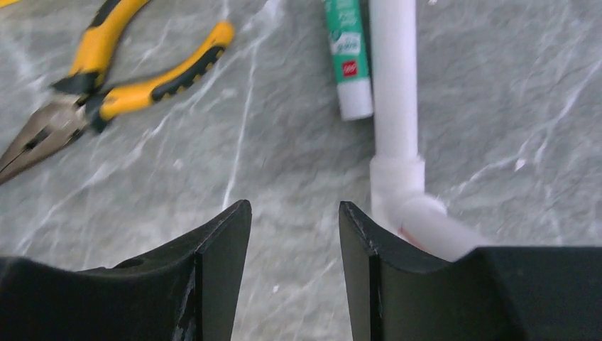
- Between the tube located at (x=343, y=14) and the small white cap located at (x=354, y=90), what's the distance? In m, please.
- About 0.042 m.
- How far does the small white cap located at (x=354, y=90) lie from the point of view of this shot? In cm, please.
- 18.2 cm.
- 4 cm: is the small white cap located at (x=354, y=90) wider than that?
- no
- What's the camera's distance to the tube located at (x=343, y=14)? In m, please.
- It's about 0.172 m away.
